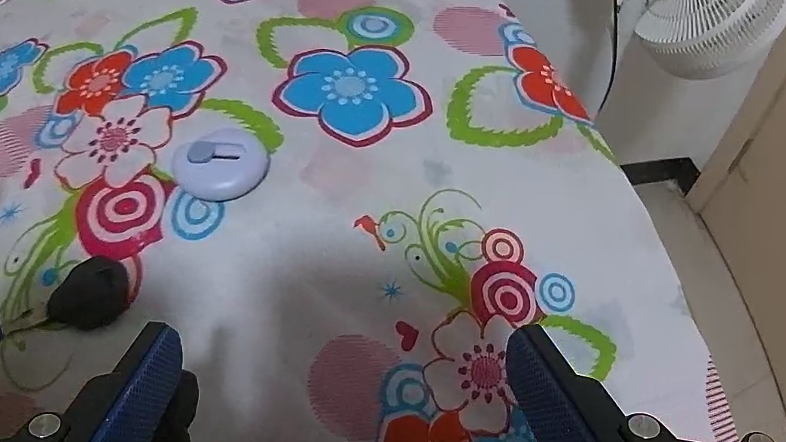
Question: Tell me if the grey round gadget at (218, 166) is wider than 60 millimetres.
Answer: Nope.

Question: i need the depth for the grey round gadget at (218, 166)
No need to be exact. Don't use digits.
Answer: One hundred ninety-eight millimetres.

